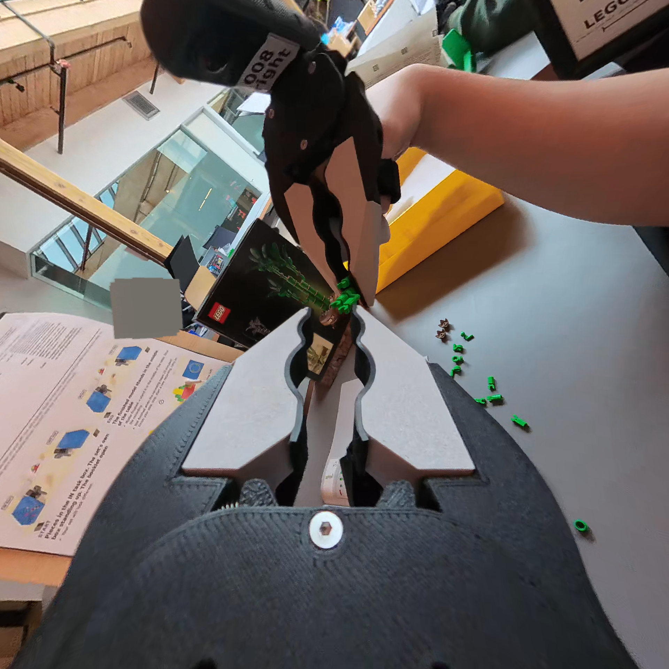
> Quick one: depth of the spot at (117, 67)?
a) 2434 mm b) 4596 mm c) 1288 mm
b
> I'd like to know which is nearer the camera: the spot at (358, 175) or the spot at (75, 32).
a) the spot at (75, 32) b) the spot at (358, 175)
b
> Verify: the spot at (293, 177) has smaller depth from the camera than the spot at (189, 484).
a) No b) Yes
a
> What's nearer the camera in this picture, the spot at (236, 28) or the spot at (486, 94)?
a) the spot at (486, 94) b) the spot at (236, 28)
b
